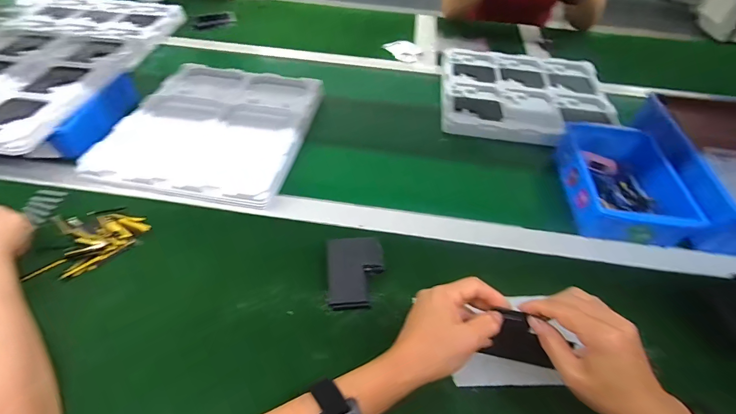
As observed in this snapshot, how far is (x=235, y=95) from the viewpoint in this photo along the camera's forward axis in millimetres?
639

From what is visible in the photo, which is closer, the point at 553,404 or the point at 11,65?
the point at 553,404

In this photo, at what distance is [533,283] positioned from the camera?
472mm

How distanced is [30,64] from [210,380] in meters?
0.618

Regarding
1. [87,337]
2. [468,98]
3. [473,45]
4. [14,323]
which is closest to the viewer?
[14,323]

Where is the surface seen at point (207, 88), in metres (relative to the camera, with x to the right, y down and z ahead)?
(-0.292, -0.216, 0.650)

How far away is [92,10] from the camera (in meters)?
0.831

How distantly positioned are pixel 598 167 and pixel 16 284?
31.31 inches

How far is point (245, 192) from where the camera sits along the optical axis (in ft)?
1.594

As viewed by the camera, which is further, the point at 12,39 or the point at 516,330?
the point at 12,39

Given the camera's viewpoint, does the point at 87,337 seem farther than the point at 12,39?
No

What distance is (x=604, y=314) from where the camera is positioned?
311 mm

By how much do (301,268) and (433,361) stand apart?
0.656 ft

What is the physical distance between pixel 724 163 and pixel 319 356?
2.325 feet

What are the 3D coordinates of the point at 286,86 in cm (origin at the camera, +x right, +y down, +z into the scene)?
(-15.4, -22.7, 67.4)

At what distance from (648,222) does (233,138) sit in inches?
24.10

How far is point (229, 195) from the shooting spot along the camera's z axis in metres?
0.482

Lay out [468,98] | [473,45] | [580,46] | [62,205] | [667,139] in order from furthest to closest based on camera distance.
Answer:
[580,46]
[473,45]
[468,98]
[667,139]
[62,205]

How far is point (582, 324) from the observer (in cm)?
30.4

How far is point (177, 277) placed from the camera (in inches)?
16.62

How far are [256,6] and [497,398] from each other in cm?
94.2

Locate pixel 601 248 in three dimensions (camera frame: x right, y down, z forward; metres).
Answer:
(0.337, 0.060, 0.514)

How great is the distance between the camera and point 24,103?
509 mm
